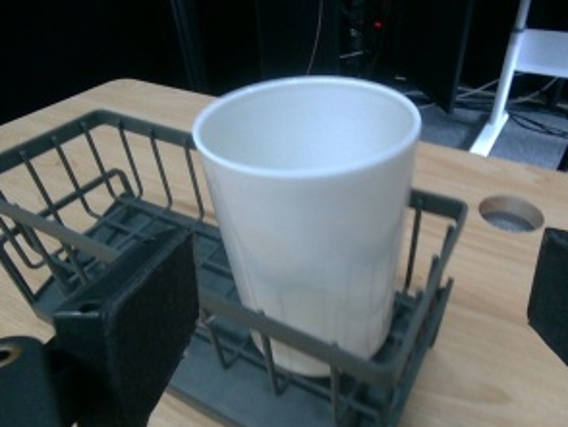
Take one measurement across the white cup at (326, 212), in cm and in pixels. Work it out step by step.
True size ~ 6.3 cm
Edges: (210, 194), (403, 224)
Size in pixels = sqrt((403 - 210)**2 + (224 - 194)**2) = 195 px
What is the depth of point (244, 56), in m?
1.51
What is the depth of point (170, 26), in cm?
137.2
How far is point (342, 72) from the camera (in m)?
1.69
